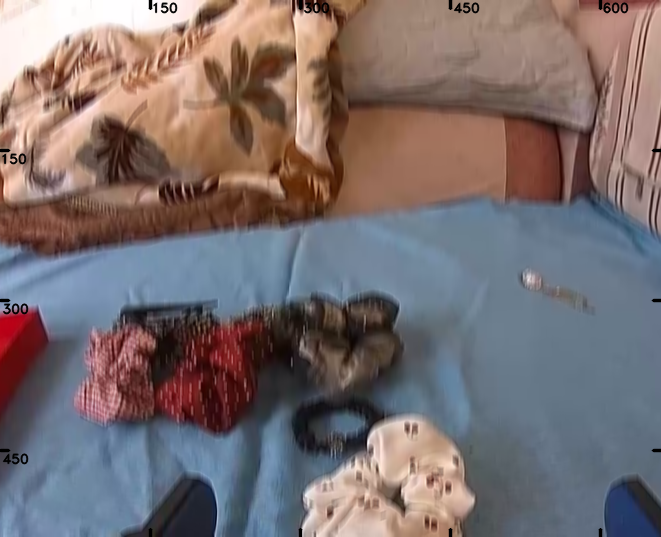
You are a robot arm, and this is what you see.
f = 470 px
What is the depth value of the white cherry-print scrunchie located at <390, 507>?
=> 0.188 m
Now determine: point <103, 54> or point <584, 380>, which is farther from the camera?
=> Point <103, 54>
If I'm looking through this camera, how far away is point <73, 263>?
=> 0.589 m
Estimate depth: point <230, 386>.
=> 0.295 m
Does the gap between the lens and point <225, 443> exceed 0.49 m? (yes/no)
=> No
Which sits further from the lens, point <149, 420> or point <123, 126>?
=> Point <123, 126>
